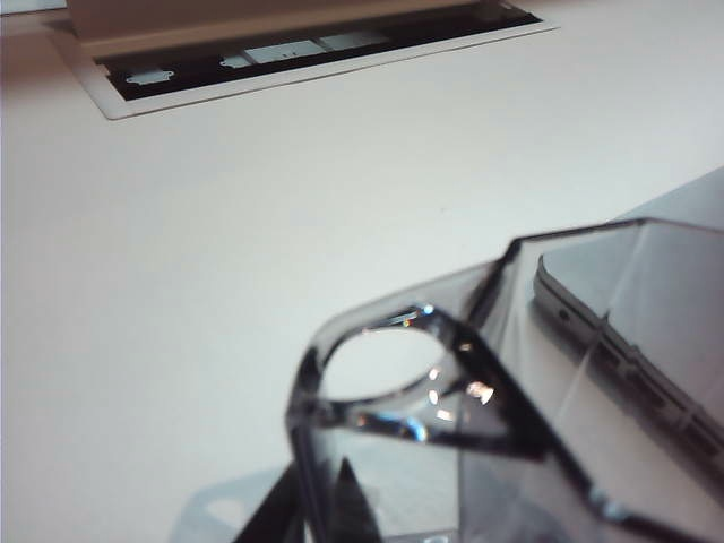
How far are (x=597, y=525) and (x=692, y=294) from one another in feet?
0.34

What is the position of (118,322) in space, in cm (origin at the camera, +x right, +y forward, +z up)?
(-9.3, 18.8, -1.8)

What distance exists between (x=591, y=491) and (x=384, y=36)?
13.90 inches

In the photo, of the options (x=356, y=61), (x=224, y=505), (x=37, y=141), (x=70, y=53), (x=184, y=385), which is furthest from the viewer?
(x=356, y=61)

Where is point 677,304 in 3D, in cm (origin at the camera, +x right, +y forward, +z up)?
(12.0, 20.3, -1.3)

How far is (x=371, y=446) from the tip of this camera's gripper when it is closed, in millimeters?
72

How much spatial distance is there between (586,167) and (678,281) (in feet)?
0.37

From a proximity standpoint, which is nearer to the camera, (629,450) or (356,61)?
(629,450)

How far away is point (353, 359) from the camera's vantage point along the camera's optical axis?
190 millimetres

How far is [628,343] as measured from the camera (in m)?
0.19

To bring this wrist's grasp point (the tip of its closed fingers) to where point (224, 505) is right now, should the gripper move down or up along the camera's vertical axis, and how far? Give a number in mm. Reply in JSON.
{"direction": "down", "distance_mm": 30}

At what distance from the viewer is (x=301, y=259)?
22.2cm

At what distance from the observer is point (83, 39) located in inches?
13.19

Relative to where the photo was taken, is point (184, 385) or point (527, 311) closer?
point (184, 385)

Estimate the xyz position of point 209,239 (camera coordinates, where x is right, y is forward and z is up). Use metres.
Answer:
(-0.071, 0.224, 0.015)

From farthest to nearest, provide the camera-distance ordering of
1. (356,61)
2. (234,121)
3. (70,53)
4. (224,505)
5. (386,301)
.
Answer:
(356,61), (70,53), (234,121), (386,301), (224,505)

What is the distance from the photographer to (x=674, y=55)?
0.45 m

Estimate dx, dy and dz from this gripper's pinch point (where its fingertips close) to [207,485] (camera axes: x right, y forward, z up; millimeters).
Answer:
(-39, 58, -25)

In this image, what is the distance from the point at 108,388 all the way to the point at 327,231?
11.1cm

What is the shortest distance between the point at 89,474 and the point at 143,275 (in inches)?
3.14

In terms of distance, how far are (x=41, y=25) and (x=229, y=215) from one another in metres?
0.23

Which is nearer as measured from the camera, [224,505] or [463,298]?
[224,505]

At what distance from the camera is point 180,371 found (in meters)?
0.18

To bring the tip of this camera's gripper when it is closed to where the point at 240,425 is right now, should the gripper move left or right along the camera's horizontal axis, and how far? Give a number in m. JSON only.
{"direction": "left", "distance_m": 0.033}

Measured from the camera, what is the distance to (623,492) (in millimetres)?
169

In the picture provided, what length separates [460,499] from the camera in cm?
15.5

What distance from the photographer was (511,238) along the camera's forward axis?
25.2cm
